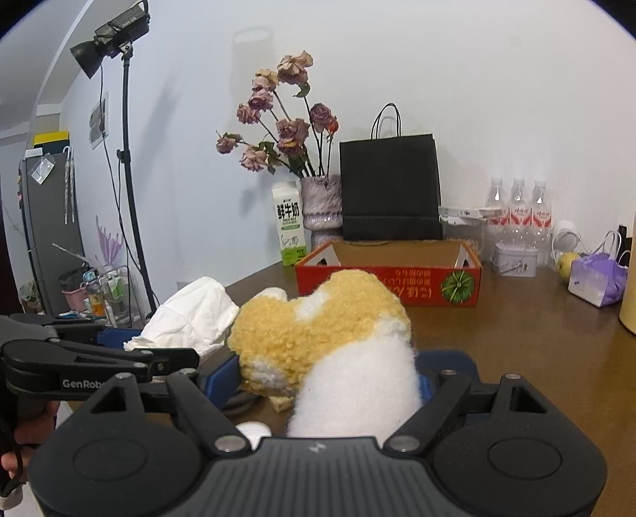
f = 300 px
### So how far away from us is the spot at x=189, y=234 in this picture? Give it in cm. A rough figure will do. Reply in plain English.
The camera is separated from the spot at x=189, y=234 by 124 cm.

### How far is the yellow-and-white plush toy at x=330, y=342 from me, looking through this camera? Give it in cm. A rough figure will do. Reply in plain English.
In camera coordinates, the yellow-and-white plush toy at x=330, y=342 has a depth of 11 cm.

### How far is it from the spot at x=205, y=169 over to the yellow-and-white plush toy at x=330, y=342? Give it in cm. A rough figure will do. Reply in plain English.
The segment joining the spot at x=205, y=169 and the yellow-and-white plush toy at x=330, y=342 has a length of 118 cm.

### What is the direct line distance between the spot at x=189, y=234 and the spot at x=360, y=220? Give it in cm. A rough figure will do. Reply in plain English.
The distance separating the spot at x=189, y=234 and the spot at x=360, y=220 is roughly 86 cm.

